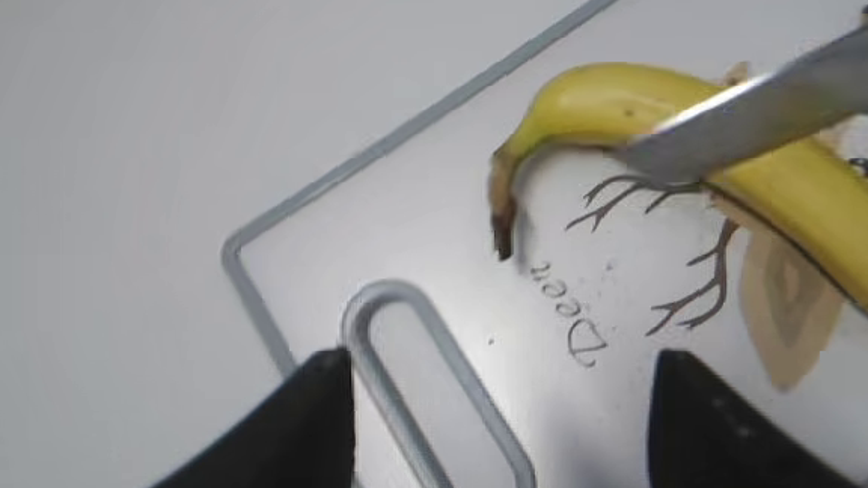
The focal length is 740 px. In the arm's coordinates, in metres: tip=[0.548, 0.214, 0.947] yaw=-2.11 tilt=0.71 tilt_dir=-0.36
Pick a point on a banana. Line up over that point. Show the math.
Banana: at (799, 186)
Spot straight below the gripper: (561, 442)
Offset right in the image ≈ 0.090 m
Offset up in the image ≈ 0.089 m
Image right, in the arm's axes = (cos(yaw), sin(yaw)) = (cos(-2.11), sin(-2.11)) = (-0.513, -0.858)
Image up, in the arm's axes = (-sin(yaw), cos(yaw)) = (0.858, -0.513)
Move = offset right × image right + offset up × image up = 0.090 × (-0.513, -0.858) + 0.089 × (0.858, -0.513) = (0.030, -0.123) m
Goal = tip + move = (0.548, 0.214) + (0.030, -0.123) = (0.578, 0.091) m
Distance to move = √(0.030² + (-0.123)²) = 0.127 m
Already lined up (within 0.02 m)? 0.127 ≥ 0.02, so no
